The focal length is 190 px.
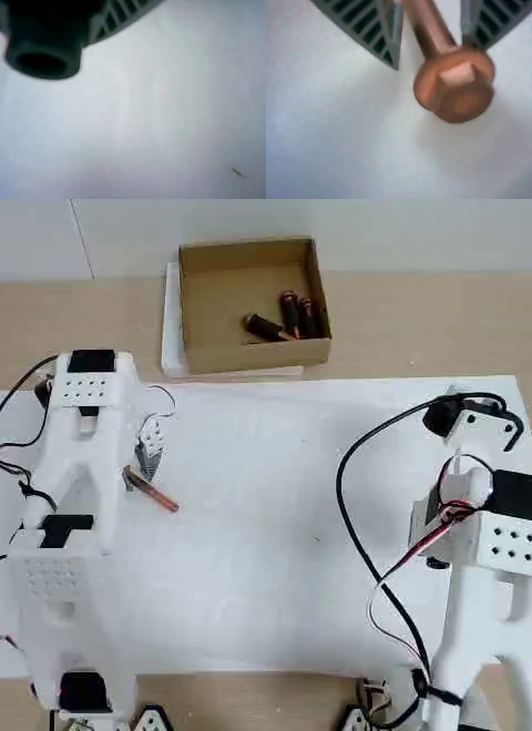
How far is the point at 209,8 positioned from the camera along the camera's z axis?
0.18 metres
